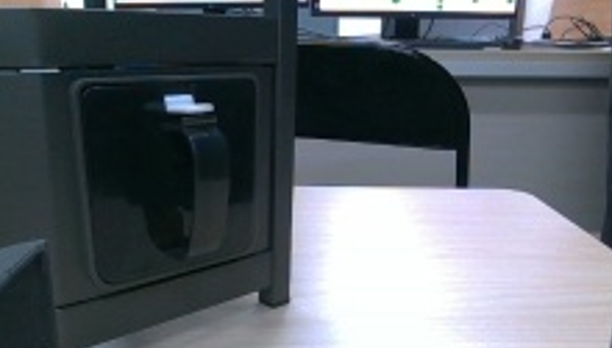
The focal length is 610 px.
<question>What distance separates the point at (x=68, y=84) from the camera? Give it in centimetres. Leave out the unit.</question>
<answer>19.1</answer>
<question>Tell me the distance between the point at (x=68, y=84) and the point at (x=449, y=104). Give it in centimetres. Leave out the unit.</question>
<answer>88.7</answer>
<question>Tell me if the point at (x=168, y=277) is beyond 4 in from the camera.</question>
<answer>Yep.</answer>
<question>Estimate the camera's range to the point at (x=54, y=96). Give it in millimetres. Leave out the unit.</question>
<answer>188</answer>
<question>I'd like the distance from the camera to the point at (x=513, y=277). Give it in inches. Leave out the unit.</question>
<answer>13.4</answer>
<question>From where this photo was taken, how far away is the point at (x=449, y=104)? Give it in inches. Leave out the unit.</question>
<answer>40.1</answer>
